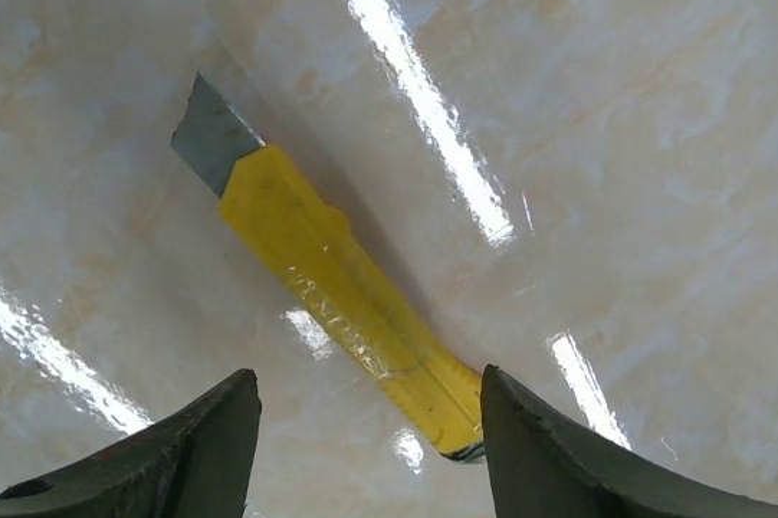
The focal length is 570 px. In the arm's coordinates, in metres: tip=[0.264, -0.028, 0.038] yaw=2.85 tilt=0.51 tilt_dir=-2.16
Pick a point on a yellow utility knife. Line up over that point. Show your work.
Yellow utility knife: at (301, 235)
Going straight down, the gripper lands at: (363, 354)
Error right in the picture ~ -0.016 m
Error up in the picture ~ 0.037 m
Picture right, in the arm's axes = (cos(yaw), sin(yaw)) = (cos(2.85), sin(2.85)) = (-0.958, 0.287)
Picture up, in the arm's axes = (-sin(yaw), cos(yaw)) = (-0.287, -0.958)
Move = error right * picture right + error up * picture up = -0.016 * (-0.958, 0.287) + 0.037 * (-0.287, -0.958) = (0.005, -0.040) m
Target = tip + move = (0.264, -0.028) + (0.005, -0.040) = (0.269, -0.068) m
Length of the move = sqrt(0.005**2 + (-0.040)**2) = 0.040 m
Lined up before the move (within 0.02 m)? 0.040 >= 0.02, so no
